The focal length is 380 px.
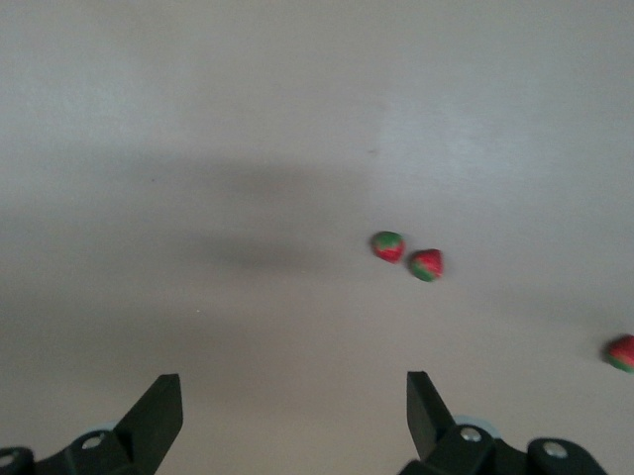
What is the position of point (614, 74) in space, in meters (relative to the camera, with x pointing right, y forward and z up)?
(0.286, 0.369, 0.160)

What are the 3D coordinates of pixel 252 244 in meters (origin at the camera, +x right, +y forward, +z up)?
(-0.078, 0.444, -0.007)

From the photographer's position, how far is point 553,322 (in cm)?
42.5

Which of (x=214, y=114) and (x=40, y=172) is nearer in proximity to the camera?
(x=214, y=114)

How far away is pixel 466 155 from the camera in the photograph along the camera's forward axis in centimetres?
40.0

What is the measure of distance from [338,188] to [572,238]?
25.5 cm

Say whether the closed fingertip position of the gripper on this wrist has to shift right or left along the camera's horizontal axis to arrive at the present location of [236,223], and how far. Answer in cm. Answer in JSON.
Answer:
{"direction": "left", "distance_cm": 8.5}

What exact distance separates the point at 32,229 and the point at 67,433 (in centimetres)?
28.7

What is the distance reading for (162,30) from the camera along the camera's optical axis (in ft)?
1.324

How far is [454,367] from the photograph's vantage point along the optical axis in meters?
0.447

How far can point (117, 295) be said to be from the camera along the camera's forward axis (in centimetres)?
47.5

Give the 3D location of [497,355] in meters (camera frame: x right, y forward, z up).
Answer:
(0.205, 0.439, -0.135)

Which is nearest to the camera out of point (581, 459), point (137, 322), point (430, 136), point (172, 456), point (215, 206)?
point (581, 459)

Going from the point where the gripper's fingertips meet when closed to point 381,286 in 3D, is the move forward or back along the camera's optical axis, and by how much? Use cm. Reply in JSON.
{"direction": "forward", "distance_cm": 27.5}

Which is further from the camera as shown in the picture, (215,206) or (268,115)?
(215,206)

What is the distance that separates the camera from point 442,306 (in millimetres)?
435

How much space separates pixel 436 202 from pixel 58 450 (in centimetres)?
60.1

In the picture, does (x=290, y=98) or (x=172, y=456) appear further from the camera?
(x=172, y=456)

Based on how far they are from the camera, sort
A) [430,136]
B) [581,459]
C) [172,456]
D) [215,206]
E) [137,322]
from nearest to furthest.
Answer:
1. [581,459]
2. [430,136]
3. [215,206]
4. [137,322]
5. [172,456]

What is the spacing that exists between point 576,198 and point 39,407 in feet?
2.347

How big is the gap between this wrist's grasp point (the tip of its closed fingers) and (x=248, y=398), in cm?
36.1

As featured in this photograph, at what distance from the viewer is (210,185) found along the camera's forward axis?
434mm

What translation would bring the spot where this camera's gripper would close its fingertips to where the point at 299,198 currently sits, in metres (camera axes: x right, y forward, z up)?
(-0.011, 0.264, 0.105)

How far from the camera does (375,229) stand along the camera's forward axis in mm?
426

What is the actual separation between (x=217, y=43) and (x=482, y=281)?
0.385 metres

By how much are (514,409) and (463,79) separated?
1.241ft

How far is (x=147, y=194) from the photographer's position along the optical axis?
44.4cm
